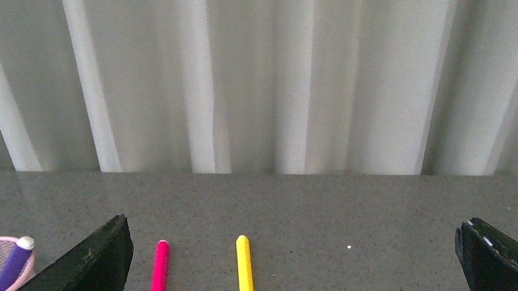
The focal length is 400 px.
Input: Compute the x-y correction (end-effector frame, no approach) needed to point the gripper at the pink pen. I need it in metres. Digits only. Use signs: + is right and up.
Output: [-0.117, -0.286]
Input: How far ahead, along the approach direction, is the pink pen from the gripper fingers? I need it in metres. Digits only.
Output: 0.242
